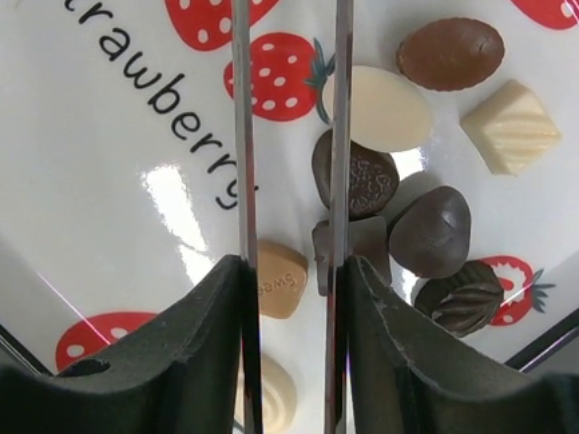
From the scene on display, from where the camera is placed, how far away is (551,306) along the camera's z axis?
21.2 centimetres

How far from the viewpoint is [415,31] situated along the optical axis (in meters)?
0.19

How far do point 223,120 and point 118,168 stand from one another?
43mm

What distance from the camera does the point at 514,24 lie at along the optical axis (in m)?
0.19

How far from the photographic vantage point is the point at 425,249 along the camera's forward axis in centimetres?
19.1

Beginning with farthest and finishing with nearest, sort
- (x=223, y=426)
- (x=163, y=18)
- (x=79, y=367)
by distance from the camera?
(x=163, y=18), (x=223, y=426), (x=79, y=367)

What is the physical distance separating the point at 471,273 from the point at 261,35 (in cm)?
12.1

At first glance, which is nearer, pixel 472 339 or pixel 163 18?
pixel 163 18

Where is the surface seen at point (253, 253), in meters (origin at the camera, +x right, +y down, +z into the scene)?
(-0.014, 0.014, 0.202)

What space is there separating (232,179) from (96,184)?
0.164ft

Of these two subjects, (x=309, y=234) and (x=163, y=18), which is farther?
(x=309, y=234)

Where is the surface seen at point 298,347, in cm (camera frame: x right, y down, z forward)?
(0.4, 5.3, 21.5)

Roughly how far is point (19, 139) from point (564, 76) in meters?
0.20

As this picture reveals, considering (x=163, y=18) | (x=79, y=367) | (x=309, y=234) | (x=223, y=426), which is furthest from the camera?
(x=309, y=234)

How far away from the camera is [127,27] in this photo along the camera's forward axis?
18.3 cm

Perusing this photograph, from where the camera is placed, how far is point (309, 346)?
8.45 inches

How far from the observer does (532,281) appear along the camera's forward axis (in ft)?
0.70

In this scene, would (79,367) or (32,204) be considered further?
(32,204)

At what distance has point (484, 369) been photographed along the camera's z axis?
0.07 meters

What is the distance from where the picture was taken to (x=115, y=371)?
0.236 ft

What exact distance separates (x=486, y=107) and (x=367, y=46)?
5.0 centimetres

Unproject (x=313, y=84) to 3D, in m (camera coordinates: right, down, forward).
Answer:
(0.009, -0.049, 0.191)

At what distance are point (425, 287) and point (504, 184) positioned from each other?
0.168ft
